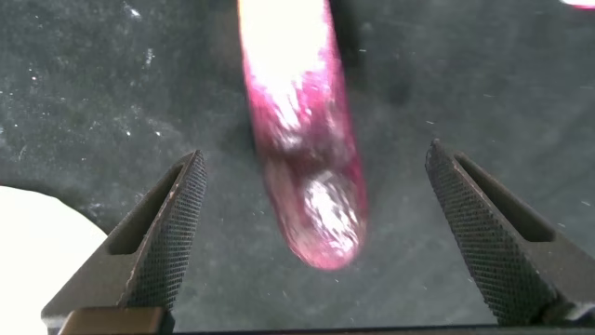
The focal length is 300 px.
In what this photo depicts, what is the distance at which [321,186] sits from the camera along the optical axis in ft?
0.330

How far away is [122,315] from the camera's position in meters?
0.060

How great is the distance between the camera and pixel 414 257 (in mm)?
182

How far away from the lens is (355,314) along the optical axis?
0.668 feet

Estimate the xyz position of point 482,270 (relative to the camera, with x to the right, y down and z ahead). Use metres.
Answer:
(0.054, 0.029, 0.083)

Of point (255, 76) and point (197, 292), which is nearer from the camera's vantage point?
point (255, 76)

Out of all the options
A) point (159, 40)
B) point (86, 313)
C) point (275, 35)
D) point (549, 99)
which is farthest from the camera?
point (549, 99)

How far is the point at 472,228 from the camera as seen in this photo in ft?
0.287

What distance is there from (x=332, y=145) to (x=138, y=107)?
0.085 meters

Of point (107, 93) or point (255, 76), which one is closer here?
point (255, 76)

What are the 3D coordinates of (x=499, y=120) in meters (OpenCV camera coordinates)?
(0.100, -0.022, 0.142)

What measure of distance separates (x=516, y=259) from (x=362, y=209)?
49 millimetres

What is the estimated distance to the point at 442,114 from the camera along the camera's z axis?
0.138 m

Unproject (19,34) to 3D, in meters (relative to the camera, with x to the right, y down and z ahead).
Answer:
(-0.102, -0.049, 0.112)

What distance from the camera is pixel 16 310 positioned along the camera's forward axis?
17.9 centimetres

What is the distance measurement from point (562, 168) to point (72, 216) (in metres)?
0.261

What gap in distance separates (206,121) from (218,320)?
13.8cm

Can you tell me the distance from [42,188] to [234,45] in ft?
0.390

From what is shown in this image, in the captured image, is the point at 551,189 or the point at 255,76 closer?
the point at 255,76

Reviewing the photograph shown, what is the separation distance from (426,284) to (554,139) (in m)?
0.111

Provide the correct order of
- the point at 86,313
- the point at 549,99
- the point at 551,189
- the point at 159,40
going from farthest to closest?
the point at 551,189 → the point at 549,99 → the point at 159,40 → the point at 86,313

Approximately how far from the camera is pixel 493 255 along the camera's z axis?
0.257 feet

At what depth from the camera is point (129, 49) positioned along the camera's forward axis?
0.378 feet
